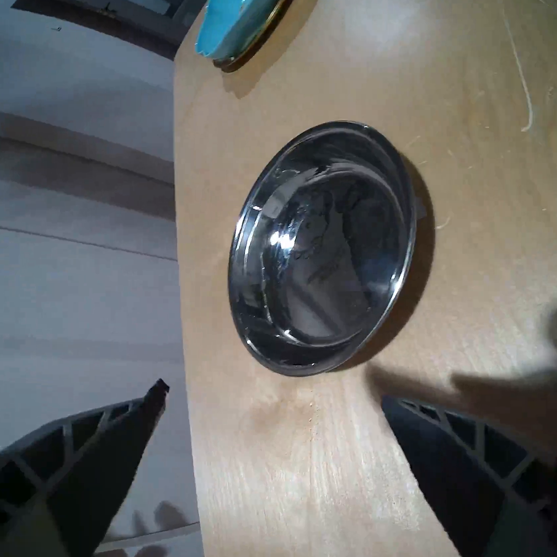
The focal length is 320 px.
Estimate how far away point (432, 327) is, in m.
0.202
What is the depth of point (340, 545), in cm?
23.3
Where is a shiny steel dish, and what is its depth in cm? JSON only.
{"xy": [326, 226], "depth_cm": 28.3}
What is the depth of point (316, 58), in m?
0.321
